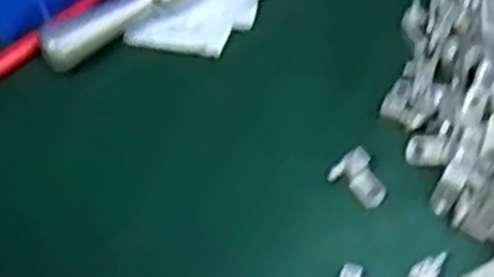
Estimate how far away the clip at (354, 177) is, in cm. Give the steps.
Endpoints: (340, 159), (383, 201)
True size ≈ 2.7 cm
Apparent size = √((383 - 340)² + (201 - 159)²) = 60 px
Focal length ≈ 840 px
Depth = focal length × true size / apparent size = 840 × 2.7 / 60 = 37.8 cm
